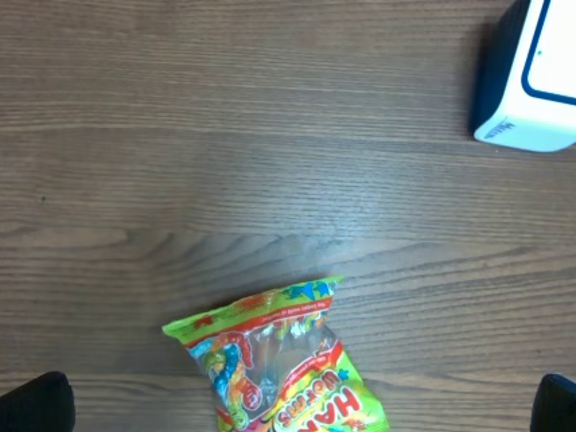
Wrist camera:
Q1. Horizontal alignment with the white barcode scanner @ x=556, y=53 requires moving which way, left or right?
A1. right

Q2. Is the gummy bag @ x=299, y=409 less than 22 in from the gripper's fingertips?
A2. Yes.

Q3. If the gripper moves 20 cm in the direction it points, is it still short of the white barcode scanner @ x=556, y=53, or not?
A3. Yes.

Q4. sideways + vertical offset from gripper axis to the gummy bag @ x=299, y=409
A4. Right 0.1 in; down 8.1 in.

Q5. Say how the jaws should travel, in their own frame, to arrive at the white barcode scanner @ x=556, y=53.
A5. Right 8.0 in; up 2.2 in; forward 11.9 in.

